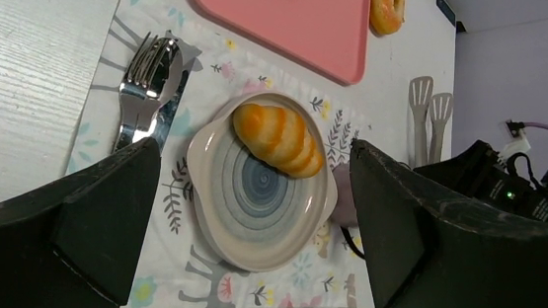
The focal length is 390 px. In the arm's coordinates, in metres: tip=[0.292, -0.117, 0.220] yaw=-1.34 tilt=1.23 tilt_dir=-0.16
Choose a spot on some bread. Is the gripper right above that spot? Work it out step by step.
Bread: at (276, 137)
Where the gripper would land: (63, 159)
Error right in the image ~ 0.181 m
Error up in the image ~ 0.025 m
Image right, in the arm's axes = (cos(yaw), sin(yaw)) = (cos(-1.34), sin(-1.34)) = (0.229, -0.973)
Image up, in the arm's axes = (-sin(yaw), cos(yaw)) = (0.973, 0.229)
Move = error right * image right + error up * image up = 0.181 * (0.229, -0.973) + 0.025 * (0.973, 0.229) = (0.066, -0.170) m
Goal = tip + move = (0.292, -0.117) + (0.066, -0.170) = (0.358, -0.287) m
Distance to move = sqrt(0.066**2 + (-0.170)**2) = 0.182 m
Lined up (within 0.02 m)? 0.182 >= 0.02, so no
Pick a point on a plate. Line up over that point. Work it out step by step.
Plate: at (255, 219)
Where the gripper would land: (63, 159)
Error right in the image ~ 0.189 m
Error up in the image ~ -0.058 m
Image right, in the arm's axes = (cos(yaw), sin(yaw)) = (cos(-1.34), sin(-1.34)) = (0.229, -0.973)
Image up, in the arm's axes = (-sin(yaw), cos(yaw)) = (0.973, 0.229)
Move = error right * image right + error up * image up = 0.189 * (0.229, -0.973) + (-0.058) * (0.973, 0.229) = (-0.013, -0.197) m
Goal = tip + move = (0.292, -0.117) + (-0.013, -0.197) = (0.279, -0.314) m
Distance to move = sqrt((-0.013)**2 + (-0.197)**2) = 0.197 m
Lined up before the move (within 0.02 m)? 0.197 >= 0.02, so no
